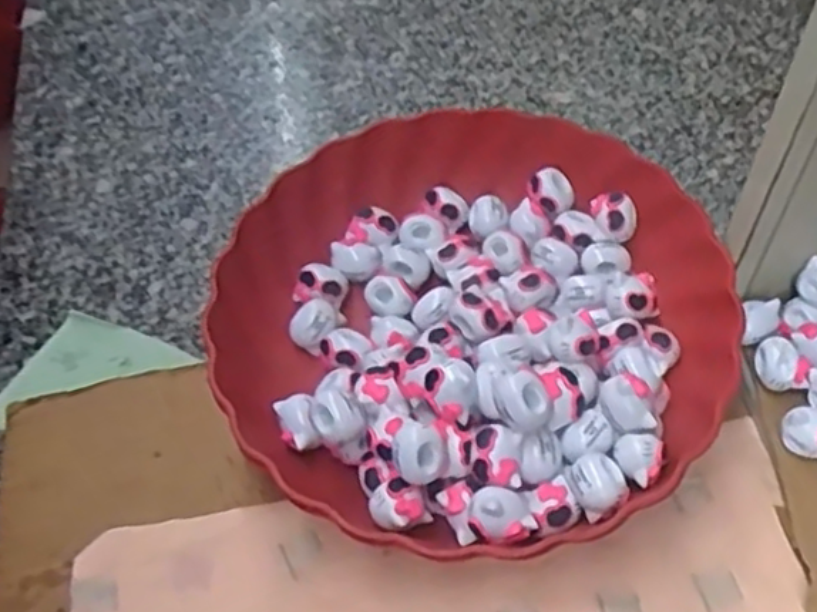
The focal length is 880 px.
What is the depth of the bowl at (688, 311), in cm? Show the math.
Endpoints: (203, 331), (743, 331)
True size ~ 26.3 cm
Size in the image = 743 - 203 = 540 px
Depth = focal length * true size / size in the image = 880 * 26.3 / 540 = 42.9 cm
